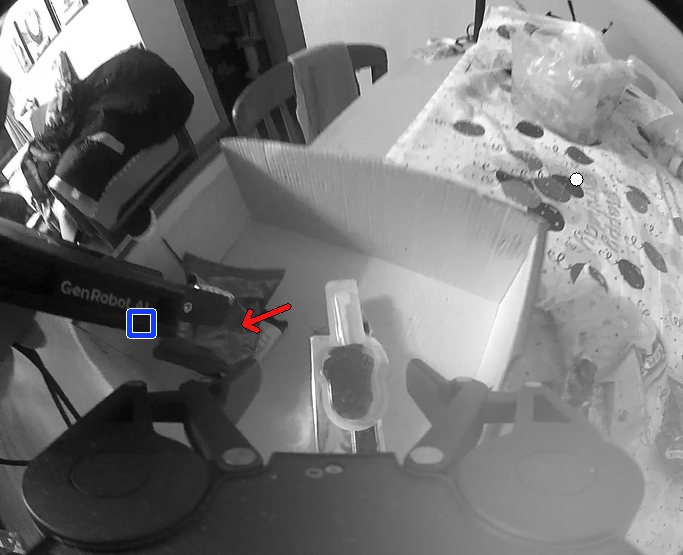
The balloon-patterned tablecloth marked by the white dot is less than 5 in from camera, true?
no

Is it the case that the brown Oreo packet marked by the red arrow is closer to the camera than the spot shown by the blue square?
no

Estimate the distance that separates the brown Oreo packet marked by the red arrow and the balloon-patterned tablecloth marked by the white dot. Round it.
17 in

